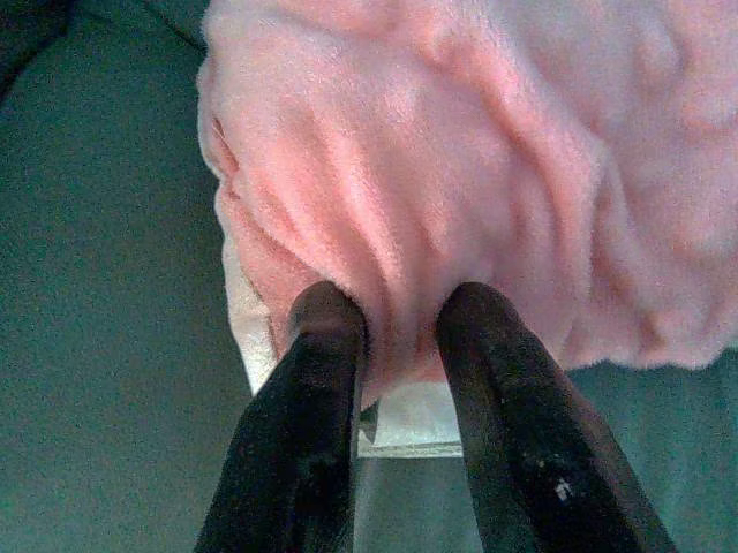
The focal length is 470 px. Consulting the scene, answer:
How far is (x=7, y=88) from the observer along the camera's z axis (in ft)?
0.578

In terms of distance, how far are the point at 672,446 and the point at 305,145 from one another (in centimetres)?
16.3

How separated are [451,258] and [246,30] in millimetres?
70

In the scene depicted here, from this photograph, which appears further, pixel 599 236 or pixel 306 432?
pixel 599 236

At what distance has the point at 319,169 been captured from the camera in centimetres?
9.3

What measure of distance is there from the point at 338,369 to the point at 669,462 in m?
0.155

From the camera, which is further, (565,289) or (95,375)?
(95,375)

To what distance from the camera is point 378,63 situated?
94 mm

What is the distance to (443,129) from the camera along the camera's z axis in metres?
0.092

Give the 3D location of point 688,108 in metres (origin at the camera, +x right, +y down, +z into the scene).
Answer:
(0.080, -0.042, 0.118)

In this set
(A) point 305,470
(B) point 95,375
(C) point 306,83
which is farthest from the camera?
(B) point 95,375

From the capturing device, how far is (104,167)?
0.552 feet

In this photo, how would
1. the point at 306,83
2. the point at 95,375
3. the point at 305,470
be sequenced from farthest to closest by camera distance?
the point at 95,375 → the point at 306,83 → the point at 305,470

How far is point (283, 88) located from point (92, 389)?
12.2 centimetres

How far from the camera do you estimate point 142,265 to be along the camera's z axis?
0.161m

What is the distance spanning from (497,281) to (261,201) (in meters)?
0.055

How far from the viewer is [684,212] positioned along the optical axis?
11.8cm

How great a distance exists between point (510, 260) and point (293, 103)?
0.057m

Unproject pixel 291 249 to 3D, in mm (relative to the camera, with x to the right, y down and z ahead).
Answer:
(-17, -5, 98)

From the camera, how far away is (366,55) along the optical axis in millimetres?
95

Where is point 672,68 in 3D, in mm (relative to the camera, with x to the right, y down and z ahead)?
(74, -51, 115)

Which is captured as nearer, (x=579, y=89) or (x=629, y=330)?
(x=579, y=89)

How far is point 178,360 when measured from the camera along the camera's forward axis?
0.510 feet
